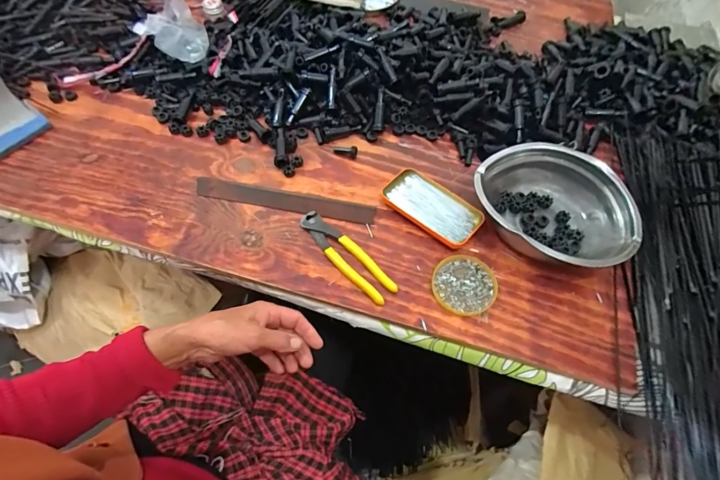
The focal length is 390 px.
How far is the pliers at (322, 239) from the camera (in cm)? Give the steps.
Opposite edges: (309, 212), (394, 293)
Real span across the view ≈ 16.1 cm
Span in the image = √((394 - 309)² + (293 - 212)²) = 117 px
Distance = focal length × real span / span in the image = 390 × 16.1 / 117 = 53.7 cm
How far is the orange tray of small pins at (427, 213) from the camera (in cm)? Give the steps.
Opposite edges: (391, 180), (473, 235)
Real span across the view ≈ 14.5 cm
Span in the image = √((473 - 391)² + (235 - 180)²) = 99 px
Distance = focal length × real span / span in the image = 390 × 14.5 / 99 = 57.1 cm
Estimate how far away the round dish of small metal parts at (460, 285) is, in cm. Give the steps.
Opposite edges: (431, 286), (497, 286)
Real span across the view ≈ 8.9 cm
Span in the image = 497 - 431 = 66 px
Distance = focal length × real span / span in the image = 390 × 8.9 / 66 = 52.6 cm
